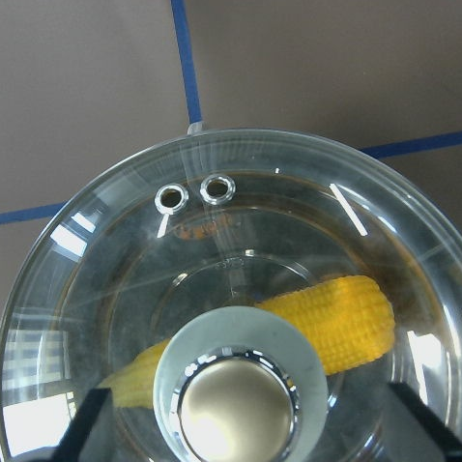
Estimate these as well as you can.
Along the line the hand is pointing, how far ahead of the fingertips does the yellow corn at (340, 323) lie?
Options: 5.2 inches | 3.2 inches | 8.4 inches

3.2 inches

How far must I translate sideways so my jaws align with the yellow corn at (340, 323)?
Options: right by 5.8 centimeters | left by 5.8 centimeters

right by 5.8 centimeters

